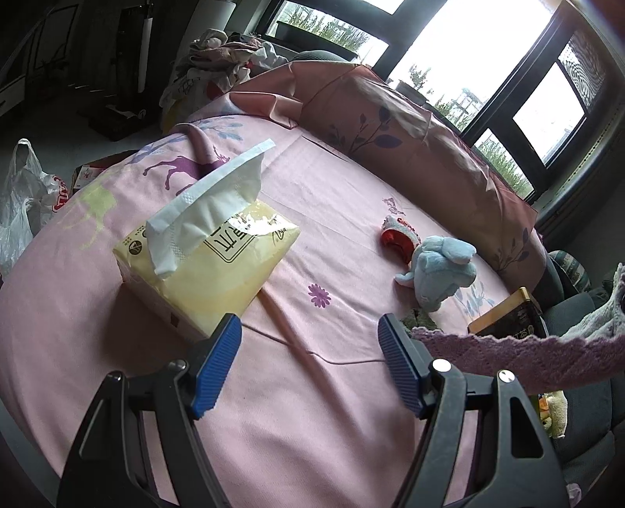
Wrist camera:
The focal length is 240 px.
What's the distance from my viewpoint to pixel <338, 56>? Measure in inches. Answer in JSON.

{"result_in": 18.8}

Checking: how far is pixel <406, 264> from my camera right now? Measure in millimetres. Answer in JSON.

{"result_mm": 342}

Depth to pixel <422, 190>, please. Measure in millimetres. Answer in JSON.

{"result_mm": 535}

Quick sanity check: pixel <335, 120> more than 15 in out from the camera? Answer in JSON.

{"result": true}

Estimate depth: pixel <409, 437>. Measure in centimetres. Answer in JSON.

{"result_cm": 16.6}

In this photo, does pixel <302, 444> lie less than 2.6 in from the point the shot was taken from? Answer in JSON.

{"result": false}

